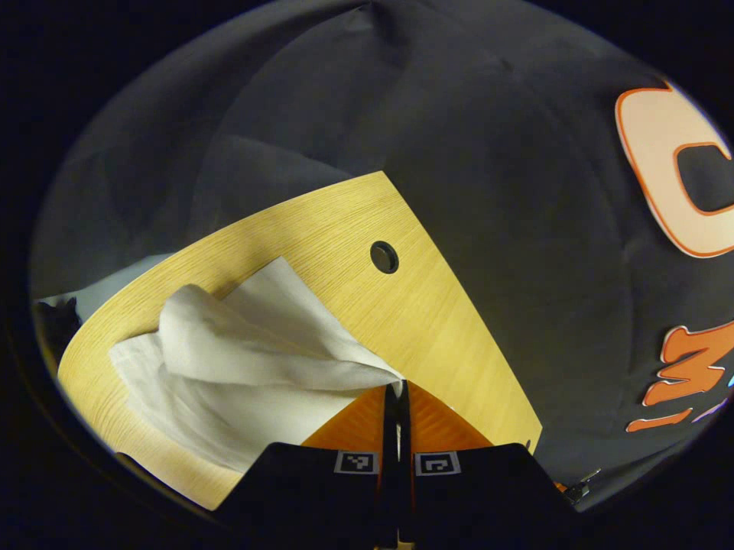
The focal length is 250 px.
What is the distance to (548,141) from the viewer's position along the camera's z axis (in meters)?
0.197

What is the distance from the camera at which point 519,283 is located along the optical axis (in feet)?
1.199

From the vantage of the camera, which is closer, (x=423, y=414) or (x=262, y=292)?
(x=423, y=414)

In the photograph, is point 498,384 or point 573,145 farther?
point 498,384

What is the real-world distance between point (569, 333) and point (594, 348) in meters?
0.075

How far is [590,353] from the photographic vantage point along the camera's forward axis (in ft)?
1.021

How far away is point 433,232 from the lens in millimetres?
428

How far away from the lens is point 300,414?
0.616ft

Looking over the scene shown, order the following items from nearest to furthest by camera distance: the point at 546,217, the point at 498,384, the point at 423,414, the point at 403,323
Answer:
the point at 423,414
the point at 546,217
the point at 403,323
the point at 498,384

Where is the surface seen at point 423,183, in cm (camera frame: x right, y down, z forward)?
(8.9, -17.1, 36.7)

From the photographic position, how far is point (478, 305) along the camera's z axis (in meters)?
0.473

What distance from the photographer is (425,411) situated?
0.094 metres

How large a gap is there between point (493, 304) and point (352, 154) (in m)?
0.428

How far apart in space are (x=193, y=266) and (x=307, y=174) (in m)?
0.306

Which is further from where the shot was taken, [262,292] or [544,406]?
[544,406]

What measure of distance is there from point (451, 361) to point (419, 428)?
1.238ft

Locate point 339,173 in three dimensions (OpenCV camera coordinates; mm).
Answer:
(-58, -224, 440)

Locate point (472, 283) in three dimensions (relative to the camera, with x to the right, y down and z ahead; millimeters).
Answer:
(205, 17, 443)

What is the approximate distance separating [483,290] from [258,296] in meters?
0.393

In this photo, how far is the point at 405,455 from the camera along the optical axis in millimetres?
61

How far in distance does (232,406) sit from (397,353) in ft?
0.814

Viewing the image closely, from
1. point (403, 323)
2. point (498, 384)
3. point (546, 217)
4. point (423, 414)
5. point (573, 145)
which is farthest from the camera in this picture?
point (498, 384)

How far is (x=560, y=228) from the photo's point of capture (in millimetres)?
258
